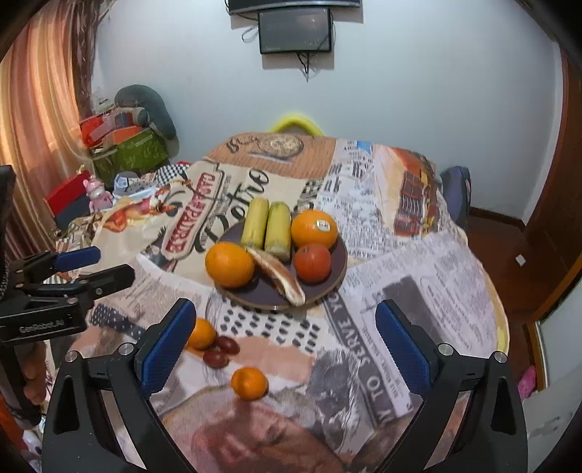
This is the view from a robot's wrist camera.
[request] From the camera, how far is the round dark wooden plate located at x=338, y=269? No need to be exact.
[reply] About 29cm
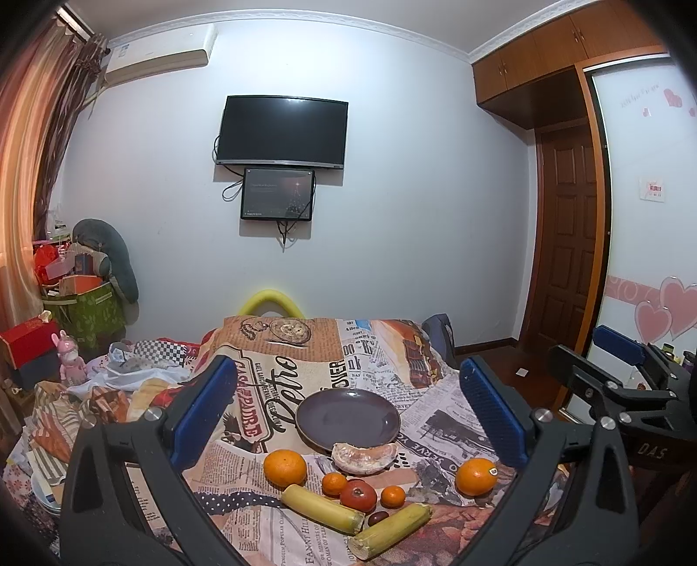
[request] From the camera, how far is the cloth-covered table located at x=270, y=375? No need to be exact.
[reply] About 60cm
